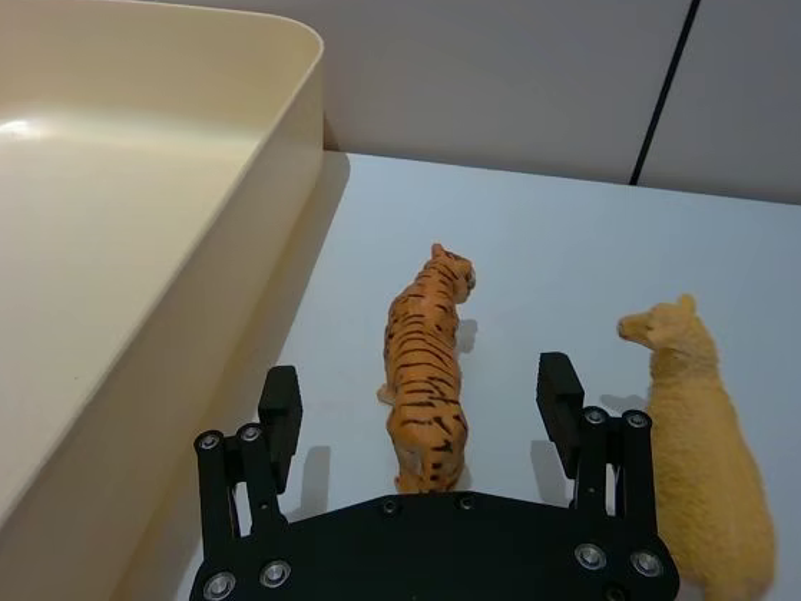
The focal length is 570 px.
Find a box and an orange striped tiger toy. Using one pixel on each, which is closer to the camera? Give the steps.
Box: at (287, 129), depth ≈ 23.7 cm
Orange striped tiger toy: at (427, 372), depth ≈ 17.8 cm
Comparison: 17.8 < 23.7
Closer: orange striped tiger toy
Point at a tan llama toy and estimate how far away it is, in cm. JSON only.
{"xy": [701, 458], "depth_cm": 15.3}
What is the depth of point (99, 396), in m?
0.13
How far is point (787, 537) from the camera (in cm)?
19.8
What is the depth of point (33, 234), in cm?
29.0
